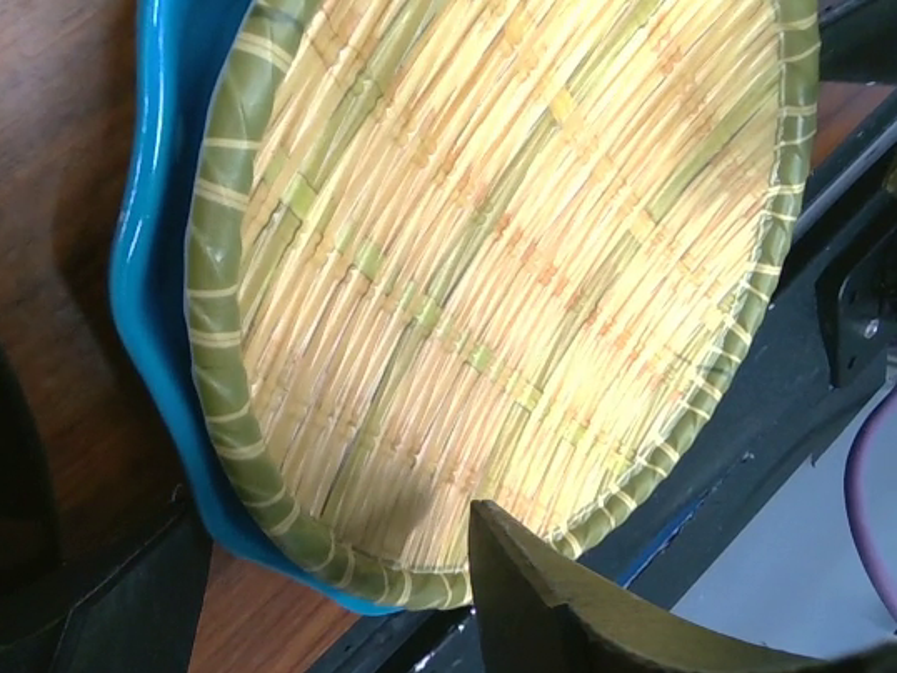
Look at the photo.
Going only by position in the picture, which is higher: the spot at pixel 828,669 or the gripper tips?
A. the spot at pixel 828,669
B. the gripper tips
B.

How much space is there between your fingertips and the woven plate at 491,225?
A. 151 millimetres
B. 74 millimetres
B.

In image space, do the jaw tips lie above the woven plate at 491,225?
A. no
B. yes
A.

